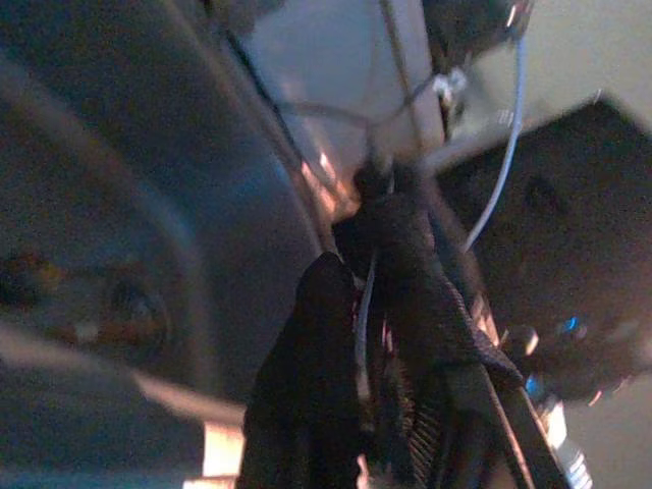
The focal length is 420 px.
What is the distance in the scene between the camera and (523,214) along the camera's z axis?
530mm

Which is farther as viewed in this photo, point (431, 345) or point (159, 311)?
point (159, 311)

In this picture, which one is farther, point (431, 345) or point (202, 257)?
point (202, 257)

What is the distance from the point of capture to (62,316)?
1.160ft

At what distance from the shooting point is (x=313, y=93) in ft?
1.895

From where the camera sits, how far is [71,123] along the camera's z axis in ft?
1.286

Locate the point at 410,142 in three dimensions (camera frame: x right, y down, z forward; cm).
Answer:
(13.5, -18.0, 69.2)

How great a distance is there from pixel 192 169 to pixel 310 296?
456 millimetres

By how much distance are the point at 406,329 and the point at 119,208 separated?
460 millimetres

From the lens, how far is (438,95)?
0.607 meters

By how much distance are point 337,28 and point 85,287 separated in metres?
0.416

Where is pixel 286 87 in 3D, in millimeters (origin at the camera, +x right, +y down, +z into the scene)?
(-61, -223, 561)

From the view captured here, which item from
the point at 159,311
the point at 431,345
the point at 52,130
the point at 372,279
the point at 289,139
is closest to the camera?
the point at 431,345

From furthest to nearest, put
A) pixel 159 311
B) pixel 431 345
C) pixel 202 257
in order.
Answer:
1. pixel 202 257
2. pixel 159 311
3. pixel 431 345

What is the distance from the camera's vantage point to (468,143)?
59.2 cm

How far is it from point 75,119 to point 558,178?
0.568m

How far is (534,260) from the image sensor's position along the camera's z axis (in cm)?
50.3

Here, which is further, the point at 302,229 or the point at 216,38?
the point at 302,229

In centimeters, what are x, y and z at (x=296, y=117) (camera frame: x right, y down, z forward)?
(-4.9, -19.2, 59.8)

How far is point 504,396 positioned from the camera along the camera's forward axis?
0.061m

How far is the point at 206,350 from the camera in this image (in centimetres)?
47.7

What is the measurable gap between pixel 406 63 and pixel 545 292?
34.8cm

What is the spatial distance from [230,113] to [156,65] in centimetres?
9.0
